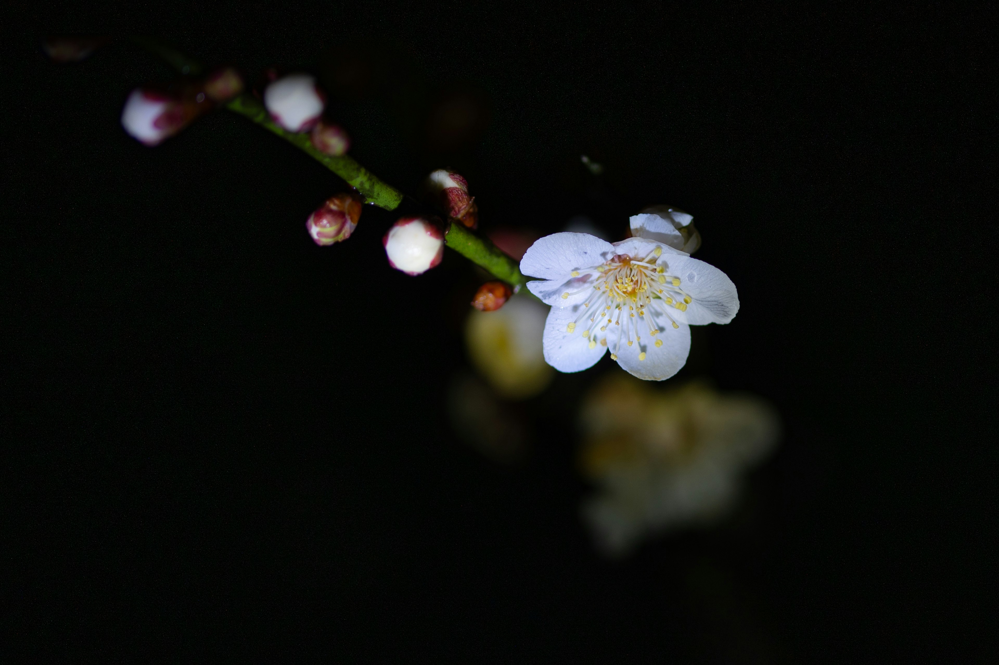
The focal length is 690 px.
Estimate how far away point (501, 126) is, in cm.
11.6
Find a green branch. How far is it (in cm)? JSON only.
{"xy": [350, 172], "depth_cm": 7.3}
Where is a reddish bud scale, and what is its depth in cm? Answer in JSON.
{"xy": [335, 219], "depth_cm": 7.3}
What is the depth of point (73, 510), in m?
0.123
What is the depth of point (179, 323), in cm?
12.3
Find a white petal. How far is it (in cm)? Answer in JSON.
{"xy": [563, 255], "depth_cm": 8.5}
